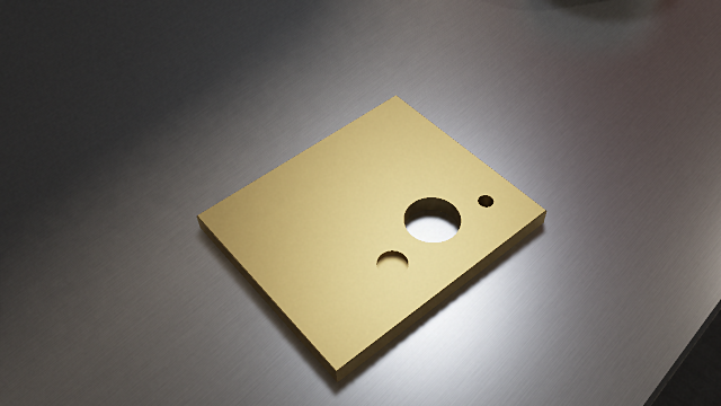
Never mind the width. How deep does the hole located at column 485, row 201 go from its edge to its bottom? about 0.9 centimetres
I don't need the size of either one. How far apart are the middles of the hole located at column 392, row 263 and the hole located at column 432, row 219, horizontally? about 3.4 centimetres
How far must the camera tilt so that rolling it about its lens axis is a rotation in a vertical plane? about 51 deg
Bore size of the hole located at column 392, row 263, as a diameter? about 1.6 centimetres
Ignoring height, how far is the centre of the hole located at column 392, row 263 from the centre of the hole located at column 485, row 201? about 6.3 centimetres
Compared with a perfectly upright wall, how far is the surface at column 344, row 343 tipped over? about 90 deg
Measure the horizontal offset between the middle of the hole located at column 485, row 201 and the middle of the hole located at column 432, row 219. about 3.1 centimetres
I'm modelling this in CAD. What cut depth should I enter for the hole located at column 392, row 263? about 0.4 centimetres
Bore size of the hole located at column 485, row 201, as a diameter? about 0.8 centimetres
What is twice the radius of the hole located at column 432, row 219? about 3.0 centimetres
